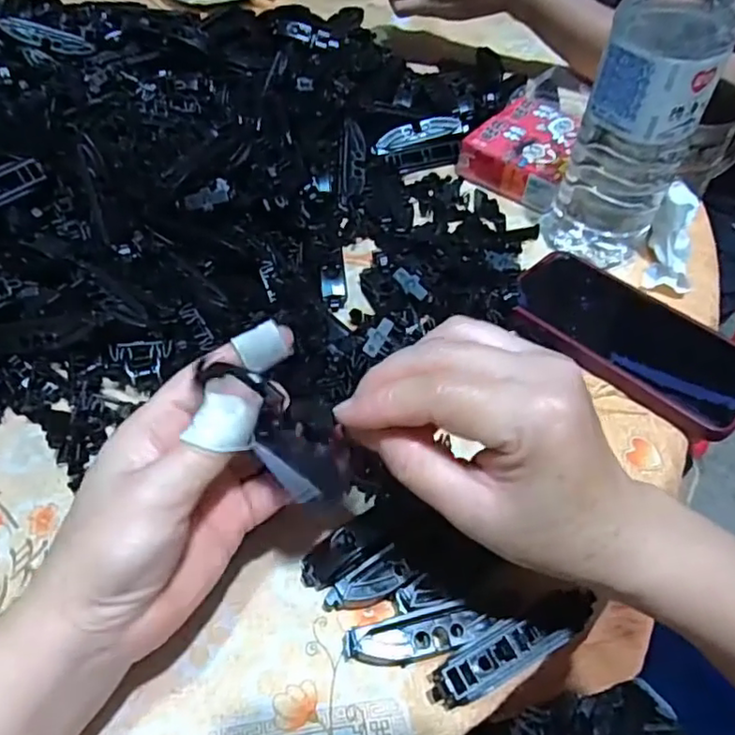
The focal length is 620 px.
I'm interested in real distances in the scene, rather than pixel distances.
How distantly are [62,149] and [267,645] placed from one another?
327 mm

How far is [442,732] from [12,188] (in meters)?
0.379

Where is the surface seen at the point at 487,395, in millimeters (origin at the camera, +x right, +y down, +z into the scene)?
(39, 9, 200)

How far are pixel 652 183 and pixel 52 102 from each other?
1.307ft

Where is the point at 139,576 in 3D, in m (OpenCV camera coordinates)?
(-0.078, 0.071, 0.211)

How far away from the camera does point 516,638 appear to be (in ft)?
0.876

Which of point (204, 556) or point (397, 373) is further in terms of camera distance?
point (204, 556)

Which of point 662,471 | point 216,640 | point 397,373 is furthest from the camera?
point 662,471

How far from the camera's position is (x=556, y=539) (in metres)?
0.208

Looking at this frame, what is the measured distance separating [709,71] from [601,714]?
87.8 cm

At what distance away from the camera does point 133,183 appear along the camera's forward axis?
0.402 metres

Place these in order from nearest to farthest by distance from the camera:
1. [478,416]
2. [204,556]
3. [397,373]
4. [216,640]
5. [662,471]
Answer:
[478,416] < [397,373] < [204,556] < [216,640] < [662,471]

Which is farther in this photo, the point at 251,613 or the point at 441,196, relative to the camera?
the point at 441,196

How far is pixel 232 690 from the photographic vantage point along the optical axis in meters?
0.264

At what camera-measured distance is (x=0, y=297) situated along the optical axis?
1.160 ft

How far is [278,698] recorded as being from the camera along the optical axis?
263mm

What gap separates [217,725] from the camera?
256 millimetres

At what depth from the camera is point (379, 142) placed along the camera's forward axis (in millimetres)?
510

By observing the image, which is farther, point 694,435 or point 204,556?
point 694,435

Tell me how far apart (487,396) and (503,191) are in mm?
346

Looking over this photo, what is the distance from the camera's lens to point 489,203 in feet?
1.616

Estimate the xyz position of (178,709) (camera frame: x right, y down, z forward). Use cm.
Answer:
(-7.9, 14.4, 26.0)

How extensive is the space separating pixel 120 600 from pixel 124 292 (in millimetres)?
211
